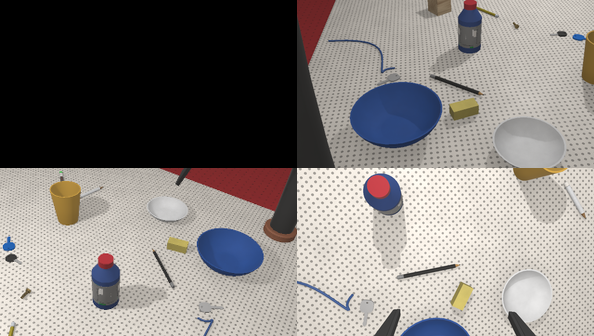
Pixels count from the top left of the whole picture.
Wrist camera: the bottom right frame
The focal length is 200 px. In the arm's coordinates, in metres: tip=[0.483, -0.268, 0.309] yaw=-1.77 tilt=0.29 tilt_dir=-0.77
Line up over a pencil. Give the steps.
Pencil: pixel (427, 271)
Where the gripper would land: (427, 264)
Error right in the image ≈ -0.002 m
Error up in the image ≈ -0.013 m
Image right, in the arm's axes = (cos(yaw), sin(yaw)) = (cos(-1.77), sin(-1.77)) = (-0.198, -0.980)
Image up, in the arm's axes = (-sin(yaw), cos(yaw)) = (0.980, -0.198)
Move = error right * image right + error up * image up = -0.002 * (-0.198, -0.980) + (-0.013) * (0.980, -0.198) = (-0.012, 0.005) m
Target = tip + move = (0.483, -0.268) + (-0.012, 0.005) = (0.471, -0.263) m
Distance to move = sqrt((-0.012)^2 + 0.005^2) = 0.013 m
Lined up before moving (within 0.02 m)? 0.013 < 0.02, so yes
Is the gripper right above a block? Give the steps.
Block: pixel (461, 296)
Where the gripper would land: (427, 264)
Error right in the image ≈ 0.069 m
Error up in the image ≈ -0.062 m
Image right, in the arm's axes = (cos(yaw), sin(yaw)) = (cos(-1.77), sin(-1.77)) = (-0.198, -0.980)
Image up, in the arm's axes = (-sin(yaw), cos(yaw)) = (0.980, -0.198)
Move = error right * image right + error up * image up = 0.069 * (-0.198, -0.980) + (-0.062) * (0.980, -0.198) = (-0.074, -0.055) m
Target = tip + move = (0.483, -0.268) + (-0.074, -0.055) = (0.409, -0.323) m
Distance to move = sqrt((-0.074)^2 + (-0.055)^2) = 0.092 m
Lined up (within 0.02 m)? 0.092 >= 0.02, so no
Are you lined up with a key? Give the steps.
Key: pixel (366, 309)
Where the gripper would land: (427, 264)
Error right in the image ≈ -0.122 m
Error up in the image ≈ -0.090 m
Image right, in the arm's axes = (cos(yaw), sin(yaw)) = (cos(-1.77), sin(-1.77)) = (-0.198, -0.980)
Image up, in the arm's axes = (-sin(yaw), cos(yaw)) = (0.980, -0.198)
Move = error right * image right + error up * image up = -0.122 * (-0.198, -0.980) + (-0.090) * (0.980, -0.198) = (-0.064, 0.137) m
Target = tip + move = (0.483, -0.268) + (-0.064, 0.137) = (0.419, -0.131) m
Distance to move = sqrt((-0.064)^2 + 0.137^2) = 0.151 m
Lined up (within 0.02 m)? 0.151 >= 0.02, so no
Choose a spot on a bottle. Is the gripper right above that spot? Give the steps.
Bottle: pixel (383, 193)
Where the gripper would land: (427, 264)
Error right in the image ≈ -0.074 m
Error up in the image ≈ 0.117 m
Image right, in the arm's axes = (cos(yaw), sin(yaw)) = (cos(-1.77), sin(-1.77)) = (-0.198, -0.980)
Image up, in the arm's axes = (-sin(yaw), cos(yaw)) = (0.980, -0.198)
Move = error right * image right + error up * image up = -0.074 * (-0.198, -0.980) + 0.117 * (0.980, -0.198) = (0.129, 0.049) m
Target = tip + move = (0.483, -0.268) + (0.129, 0.049) = (0.612, -0.219) m
Distance to move = sqrt(0.129^2 + 0.049^2) = 0.138 m
Lined up (within 0.02 m)? 0.138 >= 0.02, so no
